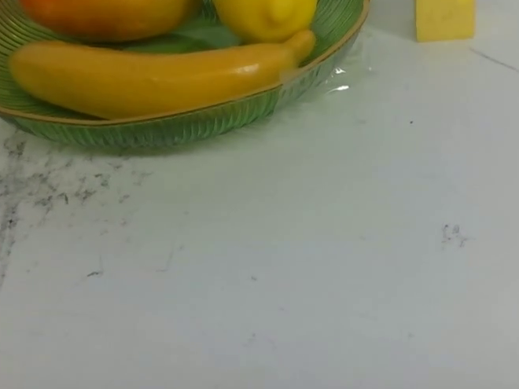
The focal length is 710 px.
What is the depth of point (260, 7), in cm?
40.5
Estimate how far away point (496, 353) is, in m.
0.265
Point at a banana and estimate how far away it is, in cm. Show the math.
Pixel: (112, 84)
Edge pixels: (16, 82), (294, 71)
Apparent size = √((294 − 16)² + (82 − 71)²) = 278 px
Actual size ≈ 16.2 cm
Depth = focal length × actual size ÷ apparent size = 710 × 16.2 ÷ 278 = 41.4 cm
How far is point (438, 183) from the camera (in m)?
0.341
